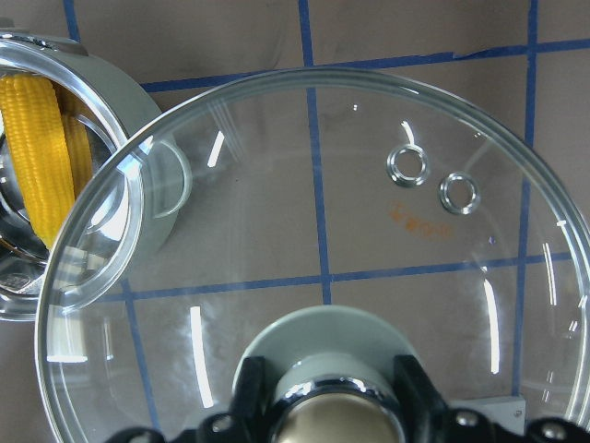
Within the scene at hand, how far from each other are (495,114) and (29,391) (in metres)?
0.672

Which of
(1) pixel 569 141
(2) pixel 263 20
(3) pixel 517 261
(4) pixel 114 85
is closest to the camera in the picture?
(4) pixel 114 85

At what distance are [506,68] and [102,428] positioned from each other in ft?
1.577

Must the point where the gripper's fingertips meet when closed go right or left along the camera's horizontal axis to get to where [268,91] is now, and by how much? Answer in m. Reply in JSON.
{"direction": "left", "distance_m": 0.024}

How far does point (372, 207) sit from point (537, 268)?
20.8 centimetres

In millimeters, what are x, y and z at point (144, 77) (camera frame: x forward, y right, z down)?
(456, -168, -152)

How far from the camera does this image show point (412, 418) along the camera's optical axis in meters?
0.135

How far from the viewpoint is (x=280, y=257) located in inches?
20.10

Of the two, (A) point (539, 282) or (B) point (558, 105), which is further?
(A) point (539, 282)

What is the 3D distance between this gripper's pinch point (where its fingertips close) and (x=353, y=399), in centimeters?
3.5

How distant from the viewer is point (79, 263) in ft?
0.603

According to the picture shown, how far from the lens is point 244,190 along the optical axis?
1.445ft

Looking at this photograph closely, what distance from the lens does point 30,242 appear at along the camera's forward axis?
45.7 centimetres

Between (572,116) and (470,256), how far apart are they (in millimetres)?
191

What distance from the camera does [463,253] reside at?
530mm

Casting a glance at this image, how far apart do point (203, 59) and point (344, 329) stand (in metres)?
0.385

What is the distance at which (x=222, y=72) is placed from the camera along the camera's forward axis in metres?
0.456

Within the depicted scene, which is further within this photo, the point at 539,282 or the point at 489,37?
the point at 539,282

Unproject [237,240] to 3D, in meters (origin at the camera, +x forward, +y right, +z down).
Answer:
(0.487, -0.072, 0.025)

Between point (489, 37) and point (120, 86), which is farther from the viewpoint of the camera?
point (489, 37)

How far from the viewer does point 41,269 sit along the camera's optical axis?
1.485 ft

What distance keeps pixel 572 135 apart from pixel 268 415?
489 millimetres

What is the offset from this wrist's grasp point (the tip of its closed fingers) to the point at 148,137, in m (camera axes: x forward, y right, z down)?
(0.016, -0.073, -0.094)

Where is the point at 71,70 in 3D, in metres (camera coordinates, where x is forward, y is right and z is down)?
(0.332, -0.179, -0.116)

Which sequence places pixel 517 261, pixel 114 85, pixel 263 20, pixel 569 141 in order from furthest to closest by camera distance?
pixel 517 261
pixel 569 141
pixel 263 20
pixel 114 85

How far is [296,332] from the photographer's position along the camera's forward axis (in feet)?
0.490

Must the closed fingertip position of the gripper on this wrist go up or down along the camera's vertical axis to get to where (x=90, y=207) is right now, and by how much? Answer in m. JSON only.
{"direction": "up", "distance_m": 0.065}
